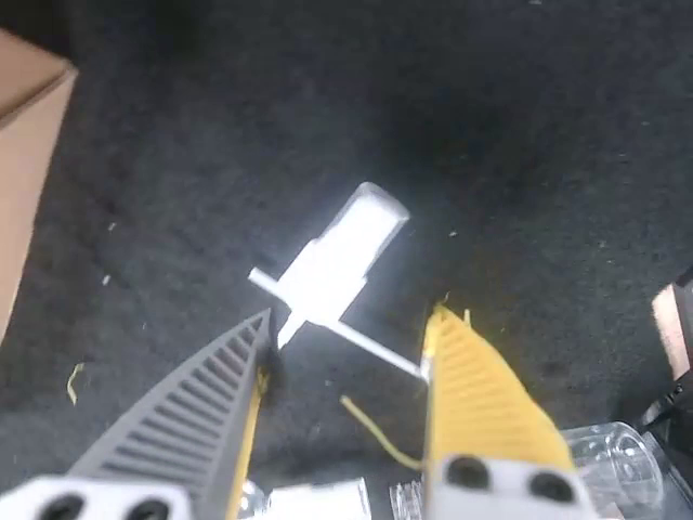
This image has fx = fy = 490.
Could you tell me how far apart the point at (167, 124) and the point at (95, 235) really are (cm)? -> ~4.5 centimetres
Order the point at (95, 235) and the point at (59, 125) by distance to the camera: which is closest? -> the point at (59, 125)
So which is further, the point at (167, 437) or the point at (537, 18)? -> the point at (537, 18)
